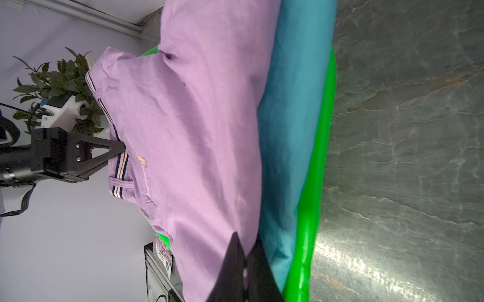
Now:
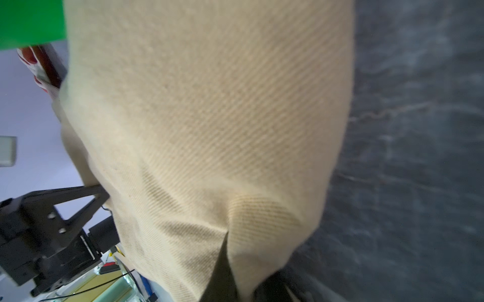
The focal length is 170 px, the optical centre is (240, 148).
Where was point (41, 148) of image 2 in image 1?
[124, 237]
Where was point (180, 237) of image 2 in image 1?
out of view
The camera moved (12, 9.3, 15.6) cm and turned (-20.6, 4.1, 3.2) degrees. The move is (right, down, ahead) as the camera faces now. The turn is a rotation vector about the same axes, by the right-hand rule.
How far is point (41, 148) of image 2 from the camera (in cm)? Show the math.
Same point in image 1: (124, 237)
Lens distortion: small, but non-square pixels can throw off triangulation
Depth ≈ 47.7 cm
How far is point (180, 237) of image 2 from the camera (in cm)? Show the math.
Same point in image 1: out of view, so can't triangulate
Depth ≈ 11.3 cm
